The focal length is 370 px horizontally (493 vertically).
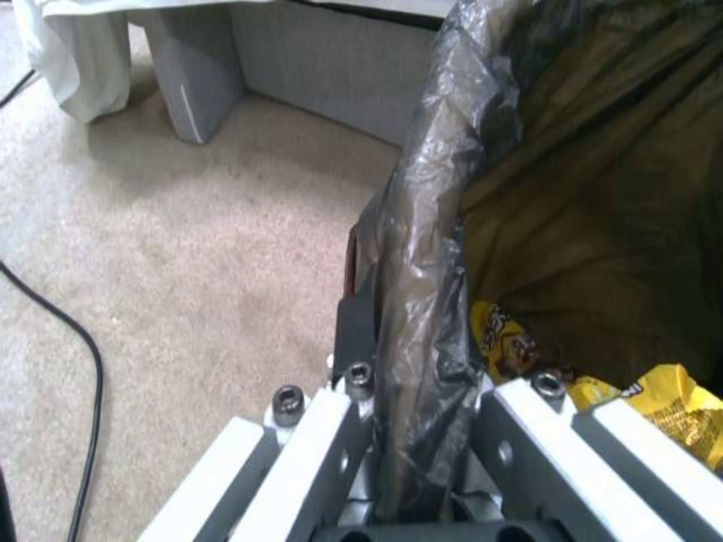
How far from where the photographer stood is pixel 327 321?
498 millimetres

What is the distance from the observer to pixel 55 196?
0.534 meters

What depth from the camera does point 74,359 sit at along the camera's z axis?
16.57 inches

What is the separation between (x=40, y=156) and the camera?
1.870ft

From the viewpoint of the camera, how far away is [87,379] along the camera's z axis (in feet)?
1.353

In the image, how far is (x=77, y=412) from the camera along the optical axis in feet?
1.301

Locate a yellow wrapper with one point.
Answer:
(663,411)
